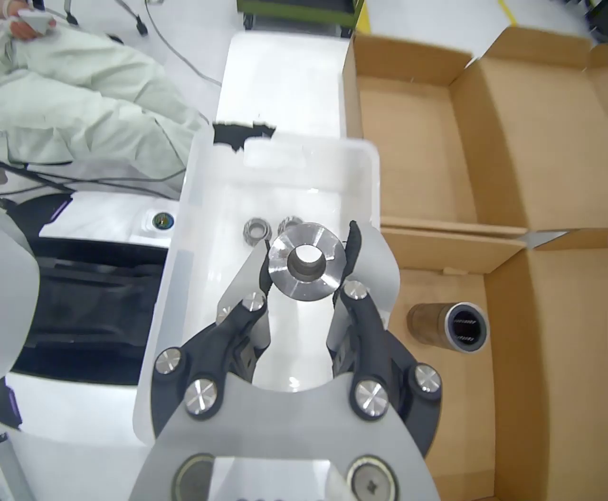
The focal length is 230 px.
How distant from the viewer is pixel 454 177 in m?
0.347

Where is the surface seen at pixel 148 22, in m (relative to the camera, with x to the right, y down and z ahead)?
(-0.862, -1.310, 1.234)

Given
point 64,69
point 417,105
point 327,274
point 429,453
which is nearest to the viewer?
point 327,274

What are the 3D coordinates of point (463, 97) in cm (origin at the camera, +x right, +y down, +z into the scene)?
(28.9, -24.9, 36.3)

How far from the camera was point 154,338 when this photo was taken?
7.17 inches

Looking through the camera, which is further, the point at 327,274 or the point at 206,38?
the point at 206,38

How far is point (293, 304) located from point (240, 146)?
201 millimetres

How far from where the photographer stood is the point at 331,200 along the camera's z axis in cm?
33.0

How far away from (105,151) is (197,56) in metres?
1.048

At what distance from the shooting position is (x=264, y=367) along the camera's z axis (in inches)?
10.71

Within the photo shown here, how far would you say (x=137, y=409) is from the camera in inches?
6.62

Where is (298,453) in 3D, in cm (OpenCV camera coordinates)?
(0.1, 4.8, 4.9)

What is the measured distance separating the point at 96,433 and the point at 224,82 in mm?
703

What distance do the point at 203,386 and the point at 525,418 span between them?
0.372 metres

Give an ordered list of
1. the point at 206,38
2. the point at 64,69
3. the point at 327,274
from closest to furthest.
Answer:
the point at 327,274 → the point at 64,69 → the point at 206,38

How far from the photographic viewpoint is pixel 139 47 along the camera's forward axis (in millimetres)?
1176

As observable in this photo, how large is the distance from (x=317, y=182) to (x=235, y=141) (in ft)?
0.397

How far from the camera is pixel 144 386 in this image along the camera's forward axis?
173mm

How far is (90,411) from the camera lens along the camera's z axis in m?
0.413

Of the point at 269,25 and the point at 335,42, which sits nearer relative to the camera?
the point at 335,42

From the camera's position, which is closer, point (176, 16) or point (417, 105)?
point (417, 105)

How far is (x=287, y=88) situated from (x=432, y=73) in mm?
259

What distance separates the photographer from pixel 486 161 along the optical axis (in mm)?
320
